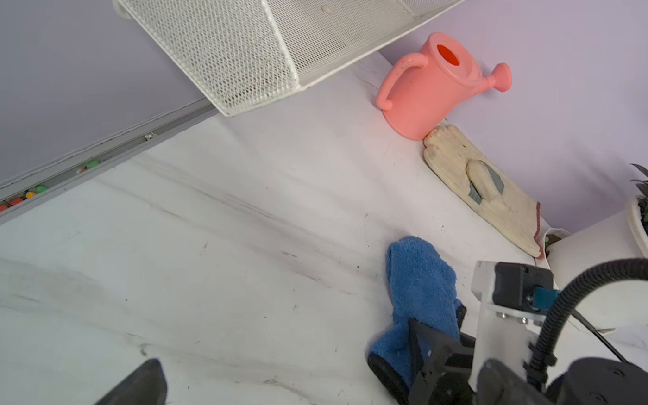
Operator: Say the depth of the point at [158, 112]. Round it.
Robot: It's 35 cm away.
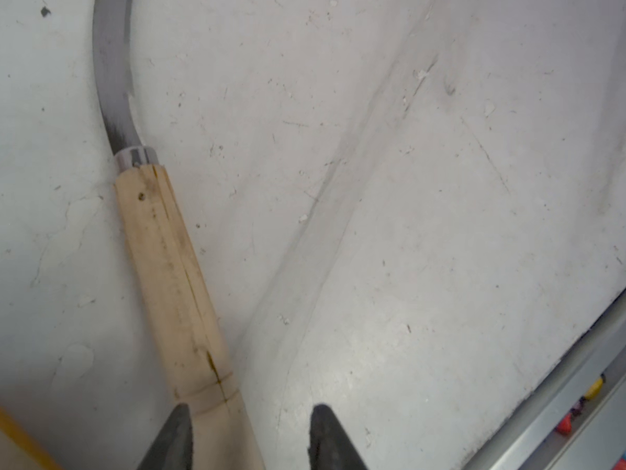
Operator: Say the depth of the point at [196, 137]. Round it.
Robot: It's 15 cm away.
